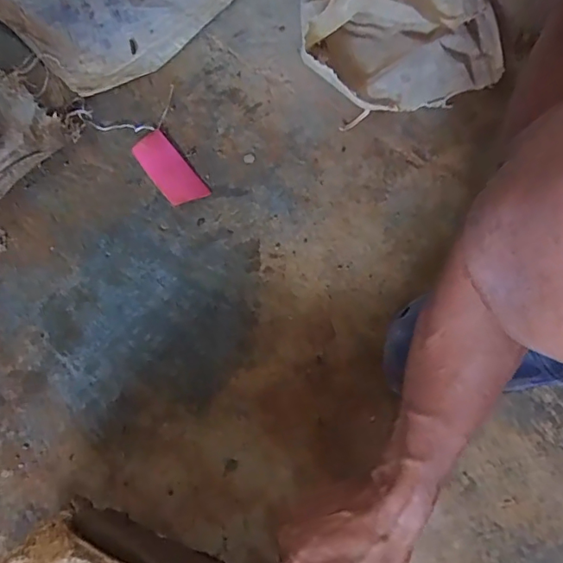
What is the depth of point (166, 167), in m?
0.618
